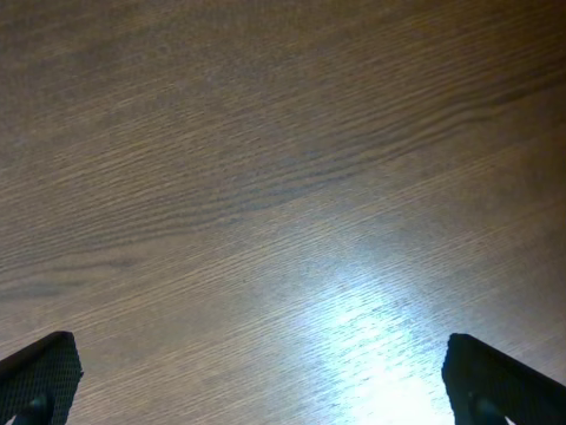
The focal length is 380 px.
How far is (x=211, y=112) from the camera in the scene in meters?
0.240

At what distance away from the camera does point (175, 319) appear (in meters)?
0.257

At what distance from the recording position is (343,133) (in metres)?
0.261

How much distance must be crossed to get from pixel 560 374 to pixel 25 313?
422 millimetres

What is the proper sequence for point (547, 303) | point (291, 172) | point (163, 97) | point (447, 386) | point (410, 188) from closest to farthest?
point (447, 386) < point (163, 97) < point (291, 172) < point (410, 188) < point (547, 303)

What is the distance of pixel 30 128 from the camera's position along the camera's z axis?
218 millimetres

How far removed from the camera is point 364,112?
0.859 ft

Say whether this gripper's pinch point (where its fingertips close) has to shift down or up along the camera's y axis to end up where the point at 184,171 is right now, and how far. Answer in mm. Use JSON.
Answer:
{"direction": "up", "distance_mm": 61}

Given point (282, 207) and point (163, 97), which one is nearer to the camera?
point (163, 97)

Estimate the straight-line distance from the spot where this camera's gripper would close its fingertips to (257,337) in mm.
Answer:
186

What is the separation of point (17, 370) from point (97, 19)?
0.215 meters

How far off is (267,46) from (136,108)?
91mm

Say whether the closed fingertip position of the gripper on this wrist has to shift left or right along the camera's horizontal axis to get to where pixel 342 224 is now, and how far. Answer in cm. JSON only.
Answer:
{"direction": "right", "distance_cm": 4.8}

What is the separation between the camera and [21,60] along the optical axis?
0.211 m

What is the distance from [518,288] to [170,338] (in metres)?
0.271

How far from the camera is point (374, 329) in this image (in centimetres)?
29.3

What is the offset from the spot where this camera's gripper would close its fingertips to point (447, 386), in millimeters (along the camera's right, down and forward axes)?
(47, 8, 2)

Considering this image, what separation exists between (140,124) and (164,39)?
5.3cm

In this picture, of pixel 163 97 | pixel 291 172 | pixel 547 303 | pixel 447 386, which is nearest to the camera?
pixel 447 386

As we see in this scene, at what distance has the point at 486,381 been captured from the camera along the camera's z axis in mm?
80

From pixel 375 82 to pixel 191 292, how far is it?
188mm

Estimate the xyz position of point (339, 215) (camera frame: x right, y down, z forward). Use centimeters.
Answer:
(3.9, 0.2, 27.0)

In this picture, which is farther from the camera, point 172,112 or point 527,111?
point 527,111

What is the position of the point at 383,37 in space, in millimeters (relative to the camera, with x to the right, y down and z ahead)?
(67, -116, 257)

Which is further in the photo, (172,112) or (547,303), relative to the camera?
(547,303)

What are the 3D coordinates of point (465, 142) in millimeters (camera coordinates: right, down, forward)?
(130, -50, 282)

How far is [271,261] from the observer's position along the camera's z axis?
26.5cm
